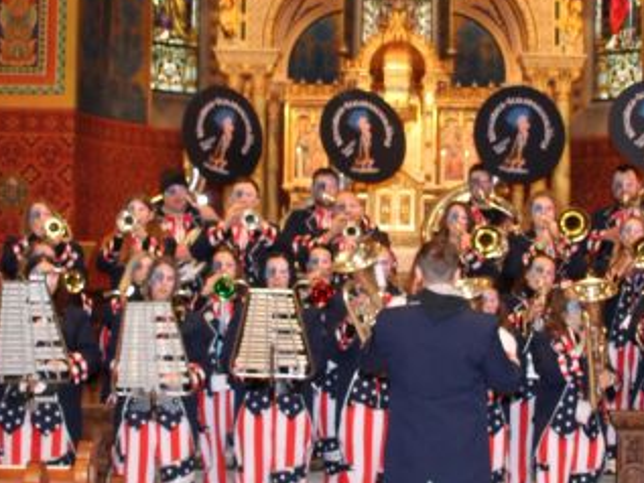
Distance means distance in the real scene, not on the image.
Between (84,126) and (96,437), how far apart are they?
9.08m

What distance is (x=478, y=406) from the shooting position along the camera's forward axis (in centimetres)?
773

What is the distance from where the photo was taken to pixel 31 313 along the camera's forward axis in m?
9.88

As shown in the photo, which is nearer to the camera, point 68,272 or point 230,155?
point 68,272

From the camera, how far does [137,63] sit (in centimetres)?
2208

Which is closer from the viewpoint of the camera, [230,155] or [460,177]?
[230,155]

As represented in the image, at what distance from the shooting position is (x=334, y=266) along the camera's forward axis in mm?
10678

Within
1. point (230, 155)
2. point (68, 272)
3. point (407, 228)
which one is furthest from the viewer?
point (407, 228)

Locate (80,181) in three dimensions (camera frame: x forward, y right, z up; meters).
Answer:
(20.40, -2.74, 0.69)

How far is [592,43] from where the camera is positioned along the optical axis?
23303mm

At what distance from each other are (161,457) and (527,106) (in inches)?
228

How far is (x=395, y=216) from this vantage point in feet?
69.1

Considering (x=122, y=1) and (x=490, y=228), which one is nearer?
(x=490, y=228)

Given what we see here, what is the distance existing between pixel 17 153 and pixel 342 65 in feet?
15.4

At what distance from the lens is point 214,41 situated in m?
22.8

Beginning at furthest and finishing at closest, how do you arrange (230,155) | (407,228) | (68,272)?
(407,228) > (230,155) > (68,272)

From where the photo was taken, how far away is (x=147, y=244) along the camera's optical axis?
11.4m

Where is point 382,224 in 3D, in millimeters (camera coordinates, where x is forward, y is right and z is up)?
(21008, 720, 205)

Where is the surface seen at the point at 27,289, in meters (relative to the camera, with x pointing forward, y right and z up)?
(9.86, -1.60, -0.26)

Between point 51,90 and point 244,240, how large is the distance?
9108mm

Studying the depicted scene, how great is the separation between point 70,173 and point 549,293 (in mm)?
10596

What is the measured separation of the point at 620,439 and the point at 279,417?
8.00ft

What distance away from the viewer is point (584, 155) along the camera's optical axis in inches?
893
